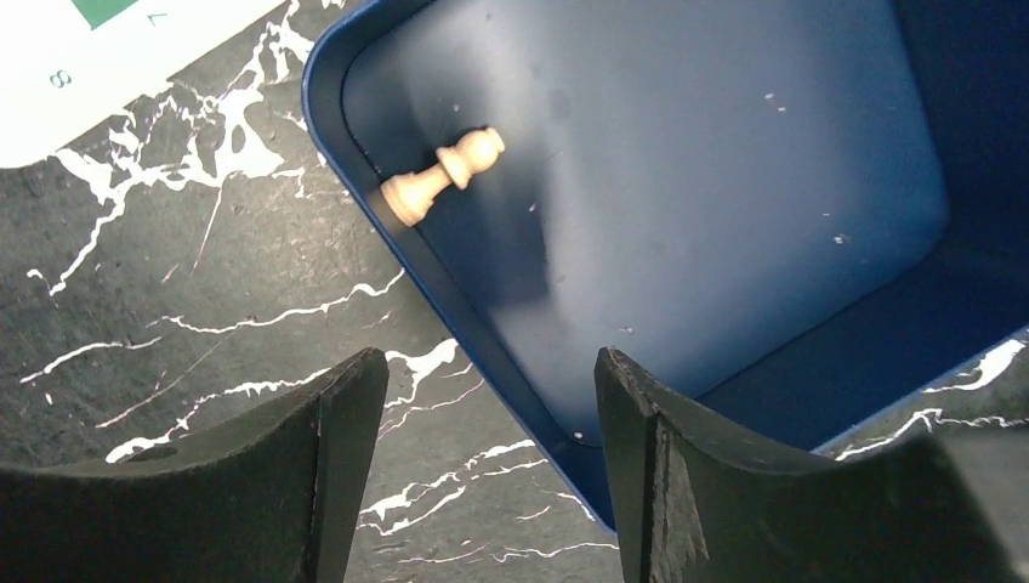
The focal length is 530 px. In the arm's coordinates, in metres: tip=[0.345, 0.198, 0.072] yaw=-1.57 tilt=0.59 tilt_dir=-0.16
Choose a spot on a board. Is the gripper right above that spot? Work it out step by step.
Board: at (95, 54)
Where the gripper would land: (485, 344)
Error right in the picture ≈ -0.117 m
Error up in the picture ≈ 0.086 m
Picture right, in the arm's axes = (cos(yaw), sin(yaw)) = (cos(-1.57), sin(-1.57)) = (0.001, -1.000)
Picture up, in the arm's axes = (-sin(yaw), cos(yaw)) = (1.000, 0.001)
Move = error right * picture right + error up * picture up = -0.117 * (0.001, -1.000) + 0.086 * (1.000, 0.001) = (0.086, 0.117) m
New position = tip + move = (0.345, 0.198) + (0.086, 0.117) = (0.431, 0.315) m
Length of the move = sqrt(0.086^2 + 0.117^2) = 0.145 m
Lined up (within 0.02 m)? 0.145 >= 0.02, so no
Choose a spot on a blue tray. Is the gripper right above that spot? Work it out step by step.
Blue tray: at (744, 213)
Where the gripper would land: (485, 344)
Error right in the picture ≈ 0.104 m
Error up in the picture ≈ 0.032 m
Picture right, in the arm's axes = (cos(yaw), sin(yaw)) = (cos(-1.57), sin(-1.57)) = (0.001, -1.000)
Picture up, in the arm's axes = (-sin(yaw), cos(yaw)) = (1.000, 0.001)
Move = error right * picture right + error up * picture up = 0.104 * (0.001, -1.000) + 0.032 * (1.000, 0.001) = (0.032, -0.104) m
New position = tip + move = (0.345, 0.198) + (0.032, -0.104) = (0.377, 0.094) m
Length of the move = sqrt(0.032^2 + (-0.104)^2) = 0.109 m
Lined up (within 0.02 m)? 0.109 >= 0.02, so no
